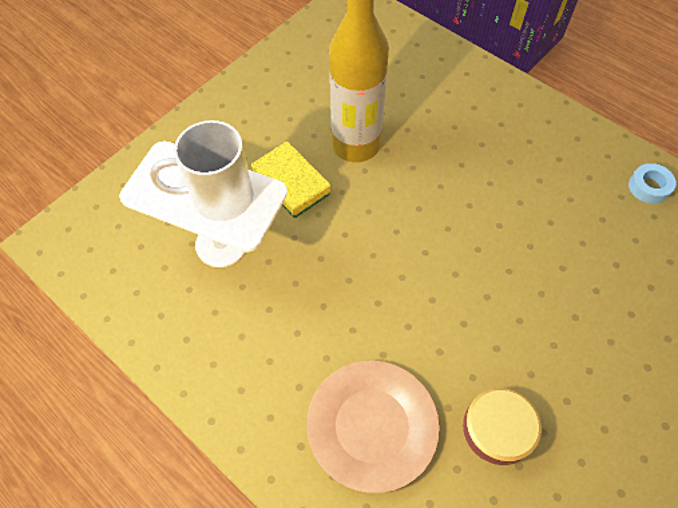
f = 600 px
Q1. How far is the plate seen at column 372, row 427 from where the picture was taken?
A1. ~72.6 centimeters

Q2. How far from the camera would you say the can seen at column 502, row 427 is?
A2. ~69.5 centimeters

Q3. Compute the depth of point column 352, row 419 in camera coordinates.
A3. ~73.0 centimeters

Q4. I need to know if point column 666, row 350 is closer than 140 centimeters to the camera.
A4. Yes

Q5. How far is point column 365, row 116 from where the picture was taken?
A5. ~83.8 centimeters

